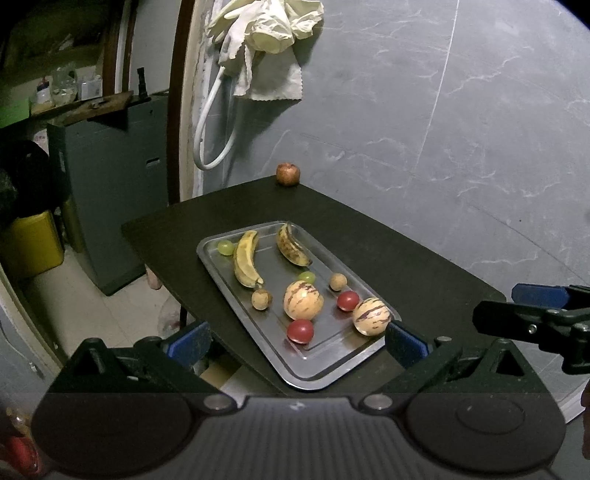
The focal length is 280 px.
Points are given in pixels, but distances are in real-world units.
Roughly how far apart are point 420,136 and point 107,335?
1380 mm

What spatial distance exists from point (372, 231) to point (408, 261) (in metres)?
0.11

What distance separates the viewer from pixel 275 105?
69.4 centimetres

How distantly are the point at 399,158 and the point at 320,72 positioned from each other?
29.6cm

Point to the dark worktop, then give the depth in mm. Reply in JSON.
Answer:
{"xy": [406, 259], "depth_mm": 544}

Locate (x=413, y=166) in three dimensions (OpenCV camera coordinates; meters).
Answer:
(0.255, -0.198, 0.551)

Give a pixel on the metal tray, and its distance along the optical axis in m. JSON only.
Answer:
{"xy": [325, 373], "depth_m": 0.297}

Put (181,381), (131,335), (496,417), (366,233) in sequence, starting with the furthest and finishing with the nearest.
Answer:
(131,335), (366,233), (181,381), (496,417)

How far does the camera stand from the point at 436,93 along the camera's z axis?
17.59 inches

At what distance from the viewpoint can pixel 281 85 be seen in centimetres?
61.4

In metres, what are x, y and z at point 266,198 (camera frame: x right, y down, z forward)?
(-0.078, -0.135, 0.637)

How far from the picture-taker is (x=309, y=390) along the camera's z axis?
273 mm

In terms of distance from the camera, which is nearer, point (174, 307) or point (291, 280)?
point (291, 280)

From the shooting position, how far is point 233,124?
0.79 m

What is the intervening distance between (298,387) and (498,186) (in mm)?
536

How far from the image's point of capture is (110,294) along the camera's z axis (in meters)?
1.15

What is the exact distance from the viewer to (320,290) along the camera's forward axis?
0.42m

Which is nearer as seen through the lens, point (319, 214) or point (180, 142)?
point (319, 214)

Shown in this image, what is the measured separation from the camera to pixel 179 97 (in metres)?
0.70
